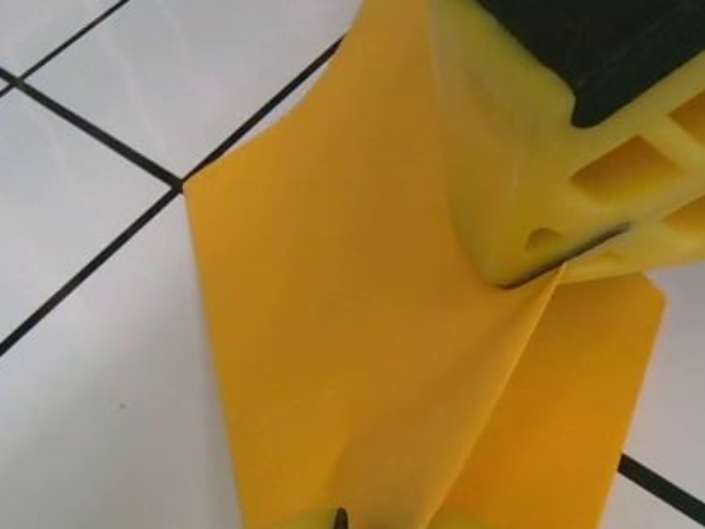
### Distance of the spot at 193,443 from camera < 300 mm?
yes

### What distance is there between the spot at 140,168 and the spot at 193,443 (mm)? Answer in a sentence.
The direct distance between the spot at 140,168 and the spot at 193,443 works out to 95 mm.

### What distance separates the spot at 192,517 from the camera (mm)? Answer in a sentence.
The camera is separated from the spot at 192,517 by 140 mm.

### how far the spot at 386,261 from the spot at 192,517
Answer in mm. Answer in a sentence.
The Euclidean distance from the spot at 386,261 to the spot at 192,517 measures 70 mm.

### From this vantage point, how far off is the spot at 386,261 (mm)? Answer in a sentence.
The camera's distance to the spot at 386,261 comes out to 160 mm.

